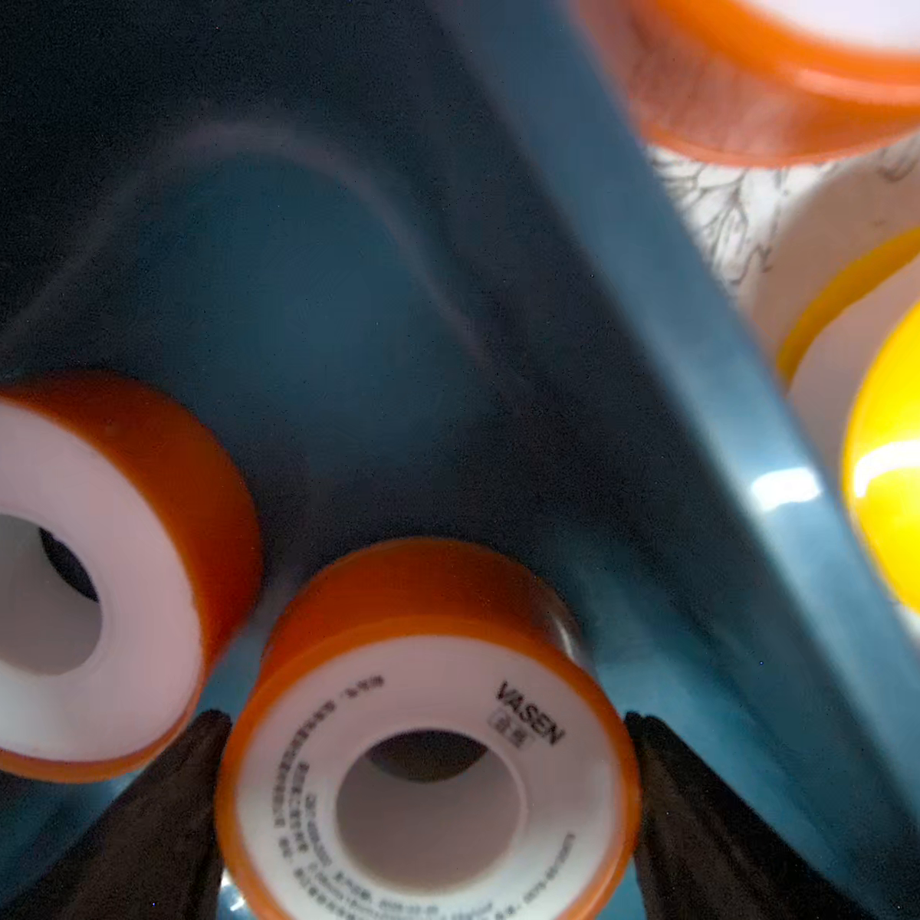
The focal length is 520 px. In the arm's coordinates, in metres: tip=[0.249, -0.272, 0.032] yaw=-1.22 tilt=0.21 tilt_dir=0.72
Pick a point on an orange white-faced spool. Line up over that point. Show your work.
Orange white-faced spool: pixel (421, 692)
Spot straight below the gripper: (441, 665)
Offset right in the image ~ 0.000 m
Offset up in the image ~ 0.022 m (as if seen from straight overhead; perspective puts the point's pixel below the landing spot)
Image right, in the arm's axes = (cos(yaw), sin(yaw)) = (cos(-1.22), sin(-1.22)) = (0.344, -0.939)
Image up, in the arm's axes = (-sin(yaw), cos(yaw)) = (0.939, 0.344)
Move = offset right * image right + offset up * image up = 0.000 * (0.344, -0.939) + 0.022 * (0.939, 0.344) = (0.021, 0.008) m
Target = tip + move = (0.249, -0.272) + (0.021, 0.008) = (0.270, -0.264) m
Length of the move = sqrt(0.021**2 + 0.008**2) = 0.022 m
Already lined up (within 0.02 m)? 0.022 >= 0.02, so no
